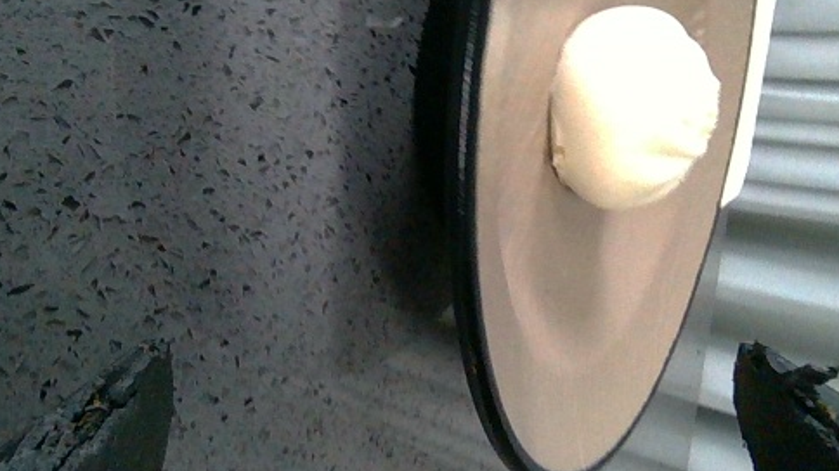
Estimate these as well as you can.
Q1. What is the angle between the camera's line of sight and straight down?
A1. approx. 58 deg

